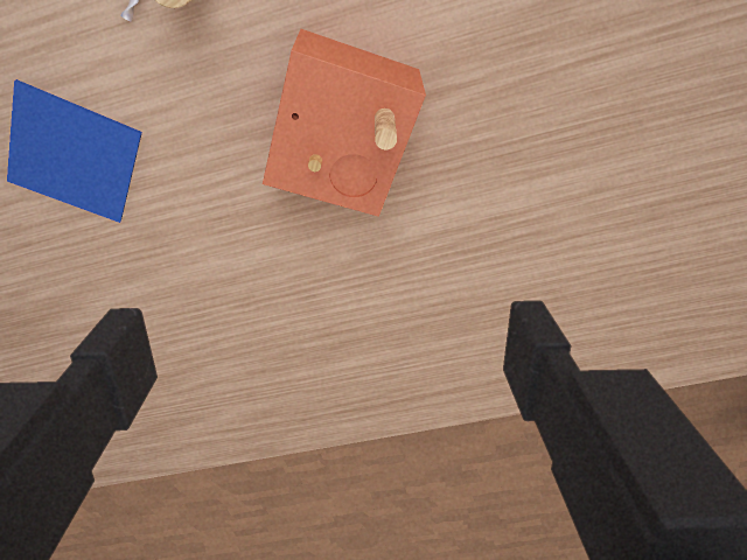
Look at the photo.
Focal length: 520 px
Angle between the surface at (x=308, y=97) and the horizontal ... 0°
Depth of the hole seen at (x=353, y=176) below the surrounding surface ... 3 millimeters
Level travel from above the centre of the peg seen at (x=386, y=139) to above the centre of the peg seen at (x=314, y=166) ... 58 millimeters
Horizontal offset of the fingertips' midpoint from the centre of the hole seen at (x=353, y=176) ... 73 millimeters
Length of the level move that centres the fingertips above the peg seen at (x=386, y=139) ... 36 millimeters
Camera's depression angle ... 52°
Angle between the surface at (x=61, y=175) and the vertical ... 90°
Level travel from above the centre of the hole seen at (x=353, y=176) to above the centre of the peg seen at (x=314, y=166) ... 30 millimeters
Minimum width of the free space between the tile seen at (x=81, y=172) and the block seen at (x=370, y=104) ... 105 millimeters
